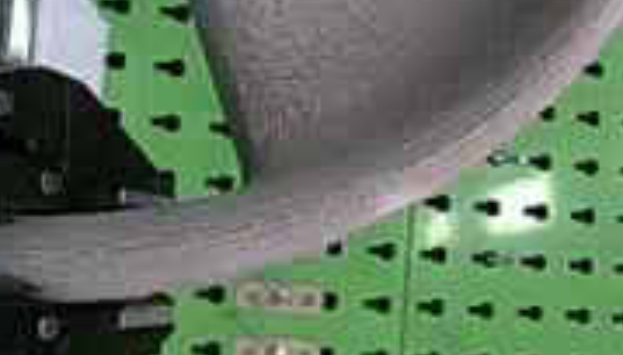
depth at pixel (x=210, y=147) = 0.696 m.
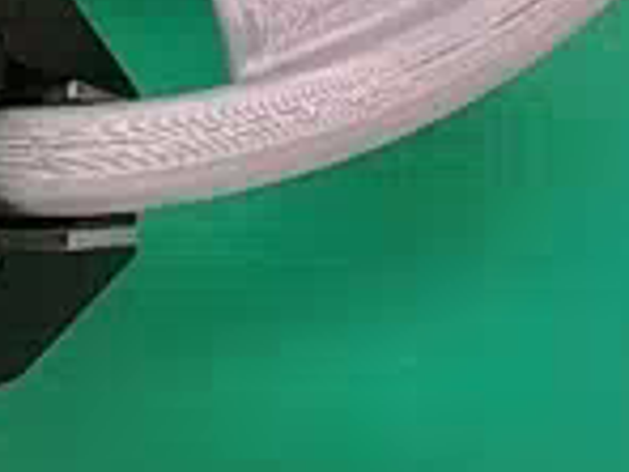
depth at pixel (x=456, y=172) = 0.327 m.
